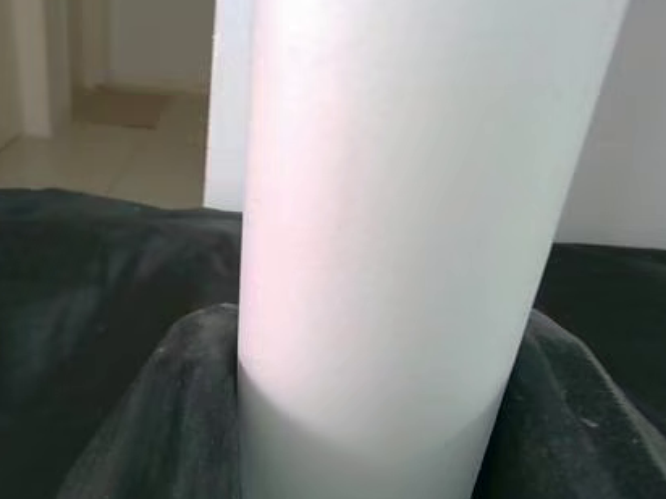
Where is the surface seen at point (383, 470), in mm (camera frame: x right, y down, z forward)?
(5, 24, 69)

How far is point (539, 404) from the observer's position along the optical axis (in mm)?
69

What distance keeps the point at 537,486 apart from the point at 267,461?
0.095ft

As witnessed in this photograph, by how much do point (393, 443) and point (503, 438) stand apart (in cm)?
1.4

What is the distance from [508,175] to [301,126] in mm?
19

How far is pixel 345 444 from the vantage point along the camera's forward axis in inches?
2.66

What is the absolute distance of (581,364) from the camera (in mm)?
73

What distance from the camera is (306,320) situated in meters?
0.06

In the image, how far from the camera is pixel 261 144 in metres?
0.07

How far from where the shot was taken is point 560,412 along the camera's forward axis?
6.6cm

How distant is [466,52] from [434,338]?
26 mm

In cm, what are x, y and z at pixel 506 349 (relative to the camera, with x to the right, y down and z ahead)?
(1.8, 1.0, 6.9)

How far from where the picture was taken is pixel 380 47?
5.8cm

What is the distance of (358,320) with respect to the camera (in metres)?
0.06

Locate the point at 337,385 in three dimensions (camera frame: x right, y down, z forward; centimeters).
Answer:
(0.0, 1.4, 6.5)

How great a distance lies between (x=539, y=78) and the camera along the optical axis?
0.06m
